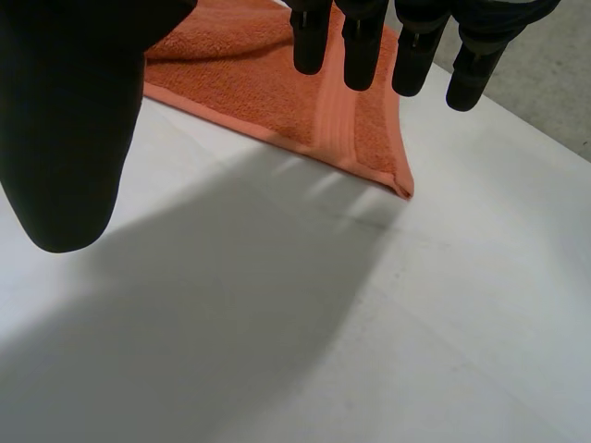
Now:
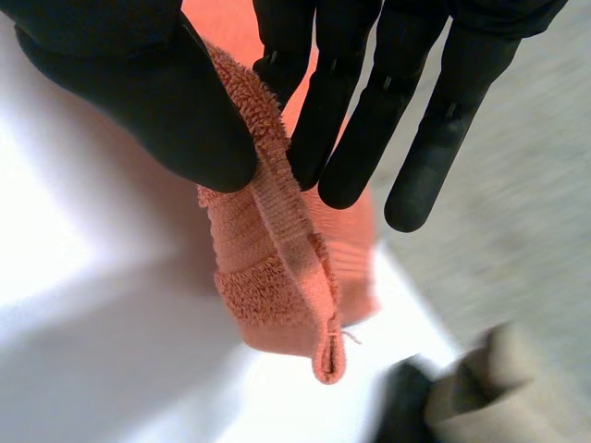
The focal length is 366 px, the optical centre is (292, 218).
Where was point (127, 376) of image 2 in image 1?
[442, 251]
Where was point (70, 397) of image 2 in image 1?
[423, 270]
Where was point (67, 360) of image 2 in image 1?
[403, 246]
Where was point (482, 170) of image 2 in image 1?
out of view
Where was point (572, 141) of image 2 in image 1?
out of view
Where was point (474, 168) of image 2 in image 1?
out of view
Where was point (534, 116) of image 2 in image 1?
out of view
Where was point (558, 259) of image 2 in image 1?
out of view
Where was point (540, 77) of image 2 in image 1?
out of view
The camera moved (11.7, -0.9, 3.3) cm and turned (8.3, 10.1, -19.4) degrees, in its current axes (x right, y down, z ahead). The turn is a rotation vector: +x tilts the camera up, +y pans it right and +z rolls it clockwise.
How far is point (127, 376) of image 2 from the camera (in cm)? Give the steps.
Match in image 1: (442, 251)
Lens distortion: small
Corrected for the turn = (442, 251) rotated by (-8.3, -10.1, 19.4) degrees = (348, 339)
Disparity in x = 348 - 127 = 221 px
Pixels from centre = 348 - 292 = 56 px
Depth = (focal length * move right - pixels from centre * move ahead) / disparity = (366 * 11.7 - 56 * 3.3) / 221 = (4282.2 - 184.8) / 221 = 4097.4 / 221 = 18.5 cm
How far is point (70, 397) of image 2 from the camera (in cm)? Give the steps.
Match in image 1: (423, 270)
Lens distortion: small
Corrected for the turn = (423, 270) rotated by (-8.3, -10.1, 19.4) degrees = (325, 352)
Disparity in x = 325 - 70 = 255 px
Pixels from centre = 325 - 292 = 33 px
Depth = (focal length * move right - pixels from centre * move ahead) / disparity = (366 * 11.7 - 33 * 3.3) / 255 = (4282.2 - 108.9) / 255 = 4173.3 / 255 = 16.4 cm
